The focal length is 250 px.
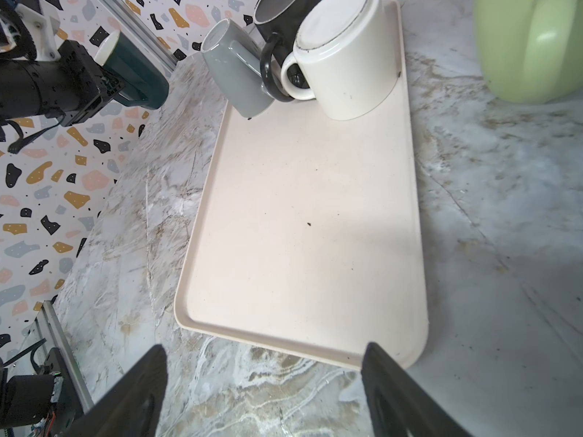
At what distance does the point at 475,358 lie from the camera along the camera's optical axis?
16.1 centimetres

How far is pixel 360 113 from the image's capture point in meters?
0.269

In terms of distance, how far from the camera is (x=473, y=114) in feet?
0.712

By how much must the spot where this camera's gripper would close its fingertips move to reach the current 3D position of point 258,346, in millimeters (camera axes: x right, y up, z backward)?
(-23, -64, -137)

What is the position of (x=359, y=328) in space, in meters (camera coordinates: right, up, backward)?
(0.050, -0.079, -0.196)

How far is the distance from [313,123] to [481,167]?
0.172 metres

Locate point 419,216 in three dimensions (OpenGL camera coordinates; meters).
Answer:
(0.100, 0.001, -0.207)

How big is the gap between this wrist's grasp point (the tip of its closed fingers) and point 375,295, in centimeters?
12.8

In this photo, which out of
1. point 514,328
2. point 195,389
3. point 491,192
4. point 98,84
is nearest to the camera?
point 514,328

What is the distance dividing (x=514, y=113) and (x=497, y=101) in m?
0.016

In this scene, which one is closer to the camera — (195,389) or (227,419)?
(227,419)

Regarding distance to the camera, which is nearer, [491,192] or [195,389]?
[491,192]

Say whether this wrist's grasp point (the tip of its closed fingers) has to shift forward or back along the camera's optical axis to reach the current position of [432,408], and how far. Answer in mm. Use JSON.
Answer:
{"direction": "back", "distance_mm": 26}

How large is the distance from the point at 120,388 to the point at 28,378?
483 mm

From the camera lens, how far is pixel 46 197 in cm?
54.7

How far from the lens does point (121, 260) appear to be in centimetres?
43.3

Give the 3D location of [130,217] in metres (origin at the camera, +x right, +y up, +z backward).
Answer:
(-0.340, 0.003, -0.482)

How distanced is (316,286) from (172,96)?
0.636 meters

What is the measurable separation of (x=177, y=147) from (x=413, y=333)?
0.496 meters

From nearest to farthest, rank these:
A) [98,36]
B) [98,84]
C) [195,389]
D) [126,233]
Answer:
[195,389]
[98,84]
[126,233]
[98,36]

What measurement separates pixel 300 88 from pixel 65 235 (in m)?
0.695

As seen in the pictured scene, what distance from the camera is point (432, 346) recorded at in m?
0.173

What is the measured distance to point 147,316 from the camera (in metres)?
0.332

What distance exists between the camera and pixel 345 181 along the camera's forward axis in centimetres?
25.1

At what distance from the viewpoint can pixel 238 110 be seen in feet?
1.240

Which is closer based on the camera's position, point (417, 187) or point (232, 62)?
point (417, 187)

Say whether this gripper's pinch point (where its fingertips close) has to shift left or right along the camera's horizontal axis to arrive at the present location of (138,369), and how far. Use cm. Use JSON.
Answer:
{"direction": "left", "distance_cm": 3.9}
